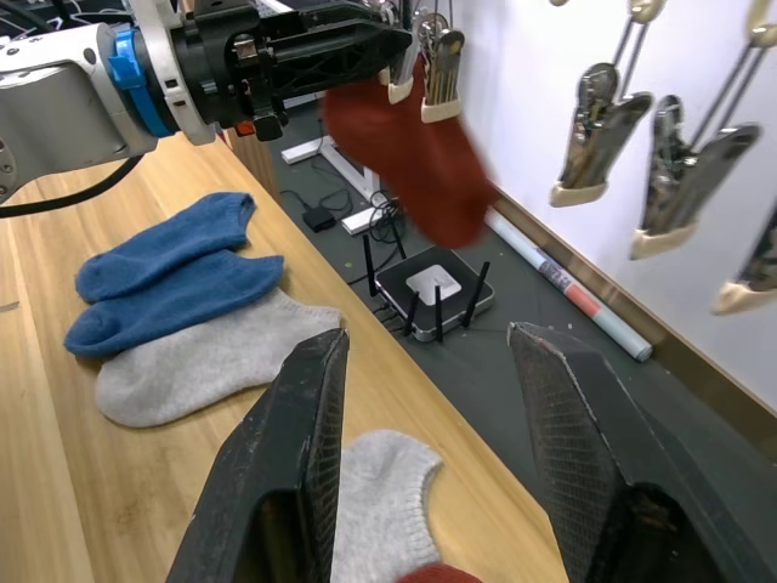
Need to know how long the light grey sock @ (185, 371) is before moving on.
Answer: 19 centimetres
Tell me the distance from the viewpoint to the light grey sock @ (185, 371).
Answer: 35 centimetres
